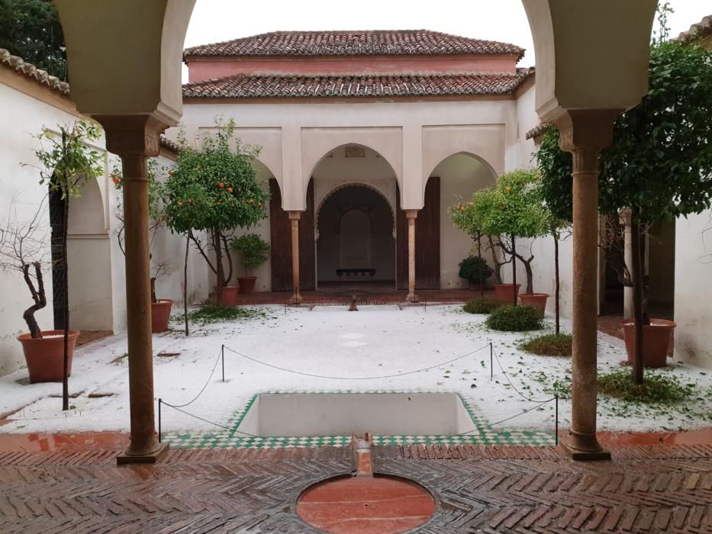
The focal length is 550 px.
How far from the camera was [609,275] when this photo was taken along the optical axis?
15758 mm

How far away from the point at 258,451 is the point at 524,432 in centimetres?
242

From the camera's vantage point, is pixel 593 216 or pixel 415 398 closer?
pixel 593 216

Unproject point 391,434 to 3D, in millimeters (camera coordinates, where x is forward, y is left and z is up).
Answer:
(6414, -417, -1949)

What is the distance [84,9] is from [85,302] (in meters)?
7.68

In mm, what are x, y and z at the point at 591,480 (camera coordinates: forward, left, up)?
(3855, -1650, -1497)

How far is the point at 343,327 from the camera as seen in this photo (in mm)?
11094

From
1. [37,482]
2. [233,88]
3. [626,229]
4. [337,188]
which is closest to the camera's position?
[37,482]

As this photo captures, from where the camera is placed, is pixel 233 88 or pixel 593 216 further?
pixel 233 88

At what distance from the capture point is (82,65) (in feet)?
13.3

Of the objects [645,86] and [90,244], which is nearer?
[645,86]

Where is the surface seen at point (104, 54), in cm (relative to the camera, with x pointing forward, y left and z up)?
(403, 184, 155)

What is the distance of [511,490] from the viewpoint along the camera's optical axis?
375 cm

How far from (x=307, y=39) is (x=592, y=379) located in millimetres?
19065

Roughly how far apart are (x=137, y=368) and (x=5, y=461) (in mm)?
1379

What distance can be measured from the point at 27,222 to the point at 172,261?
232 inches

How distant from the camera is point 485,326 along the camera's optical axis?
10.8m

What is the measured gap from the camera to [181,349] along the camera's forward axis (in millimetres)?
9180

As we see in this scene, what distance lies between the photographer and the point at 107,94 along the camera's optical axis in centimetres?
409

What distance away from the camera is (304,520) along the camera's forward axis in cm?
344

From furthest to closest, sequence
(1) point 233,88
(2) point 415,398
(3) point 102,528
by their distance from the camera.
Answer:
(1) point 233,88 > (2) point 415,398 > (3) point 102,528

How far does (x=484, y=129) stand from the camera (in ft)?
49.2

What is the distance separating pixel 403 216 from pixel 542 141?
11703mm
